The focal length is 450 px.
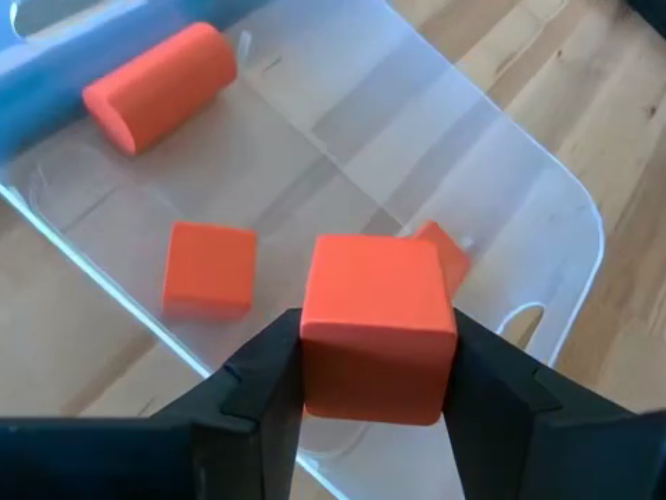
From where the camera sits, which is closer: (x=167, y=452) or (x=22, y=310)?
(x=167, y=452)

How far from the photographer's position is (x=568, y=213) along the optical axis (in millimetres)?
275

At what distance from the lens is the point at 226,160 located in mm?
212

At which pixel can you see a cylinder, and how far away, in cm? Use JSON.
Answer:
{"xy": [160, 85], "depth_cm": 18.2}

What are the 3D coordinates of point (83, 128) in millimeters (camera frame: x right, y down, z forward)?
(-108, -53, 193)

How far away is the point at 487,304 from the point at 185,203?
158 millimetres

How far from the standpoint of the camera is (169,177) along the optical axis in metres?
0.200

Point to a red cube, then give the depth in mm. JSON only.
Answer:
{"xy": [378, 327], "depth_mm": 86}

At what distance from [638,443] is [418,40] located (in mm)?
282

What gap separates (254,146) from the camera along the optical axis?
0.718 feet

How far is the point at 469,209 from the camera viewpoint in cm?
25.1

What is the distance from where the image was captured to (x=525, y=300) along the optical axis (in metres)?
0.242

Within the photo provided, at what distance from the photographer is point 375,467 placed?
0.188m

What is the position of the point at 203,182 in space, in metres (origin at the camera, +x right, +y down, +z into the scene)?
(-0.059, -0.031, 0.204)

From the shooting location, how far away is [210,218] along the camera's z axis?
0.656 feet

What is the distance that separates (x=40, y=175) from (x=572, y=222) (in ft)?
0.923

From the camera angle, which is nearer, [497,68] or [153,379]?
[153,379]

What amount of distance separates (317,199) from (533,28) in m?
0.232

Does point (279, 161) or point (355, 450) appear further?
point (279, 161)
